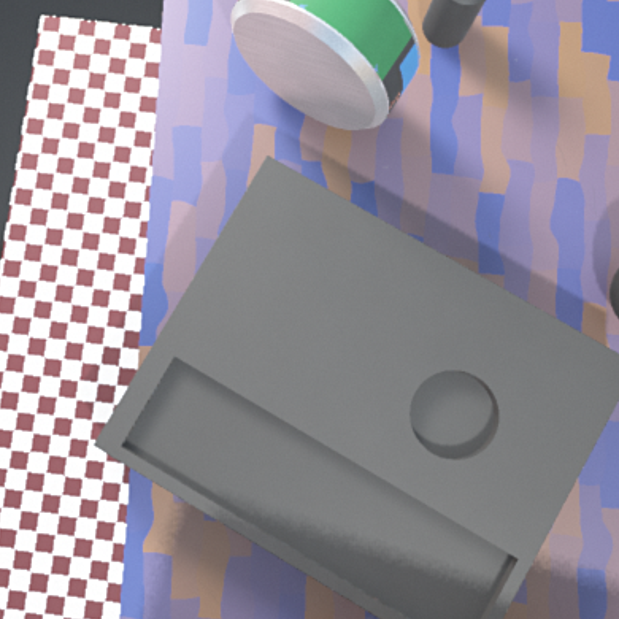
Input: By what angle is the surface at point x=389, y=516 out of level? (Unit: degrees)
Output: 0
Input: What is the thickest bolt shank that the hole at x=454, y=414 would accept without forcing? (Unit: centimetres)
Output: 4.1
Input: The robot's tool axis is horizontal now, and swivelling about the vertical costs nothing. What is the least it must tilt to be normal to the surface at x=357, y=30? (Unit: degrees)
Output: 67
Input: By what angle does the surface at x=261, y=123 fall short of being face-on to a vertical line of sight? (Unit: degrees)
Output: 0
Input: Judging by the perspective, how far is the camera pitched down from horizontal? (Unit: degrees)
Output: 82
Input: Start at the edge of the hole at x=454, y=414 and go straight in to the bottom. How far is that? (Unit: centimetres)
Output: 0.7
